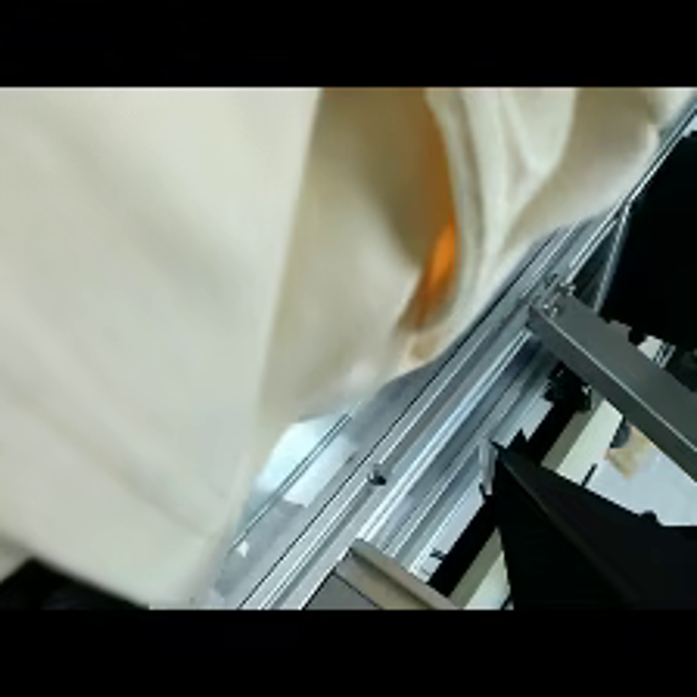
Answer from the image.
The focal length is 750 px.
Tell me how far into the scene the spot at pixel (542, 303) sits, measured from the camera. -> 41.0 cm
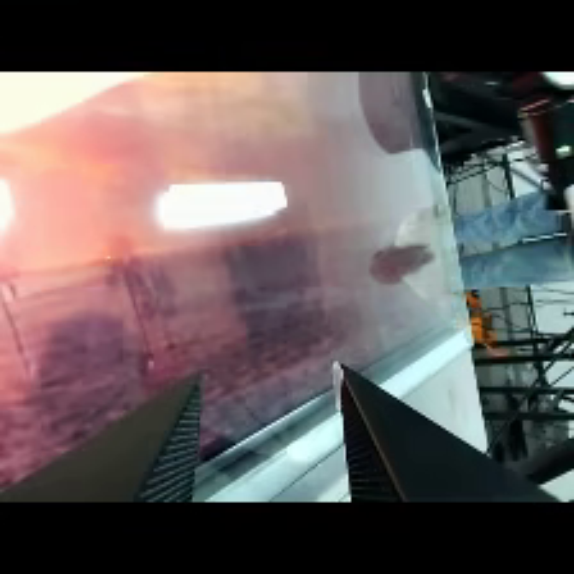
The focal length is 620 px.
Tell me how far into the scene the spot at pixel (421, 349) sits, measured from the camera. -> 102.7 cm
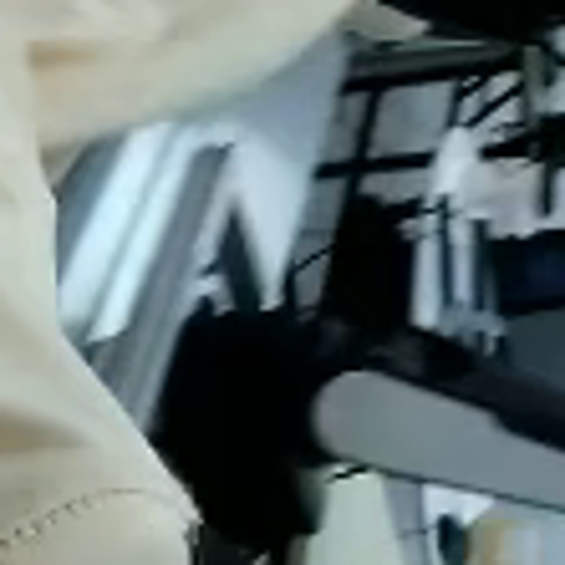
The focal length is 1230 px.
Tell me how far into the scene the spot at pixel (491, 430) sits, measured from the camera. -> 65.4 cm
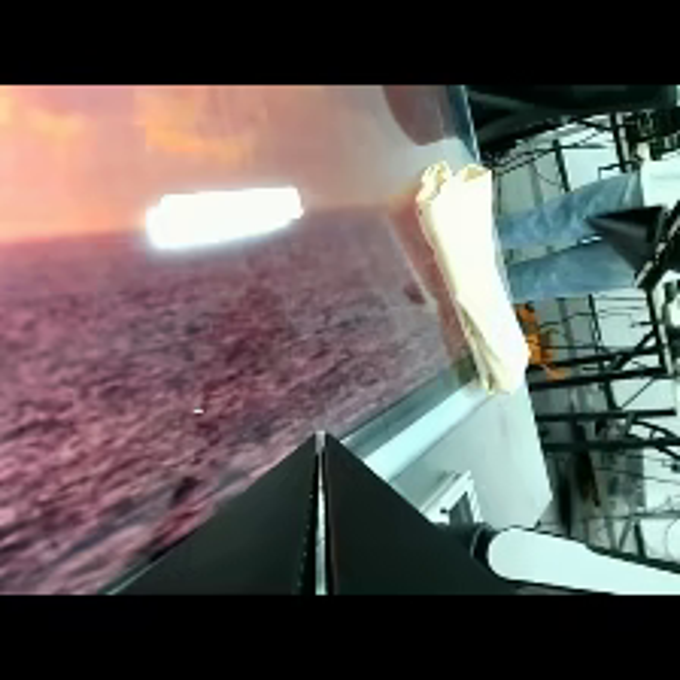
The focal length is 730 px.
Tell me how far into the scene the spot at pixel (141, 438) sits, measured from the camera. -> 51.4 cm
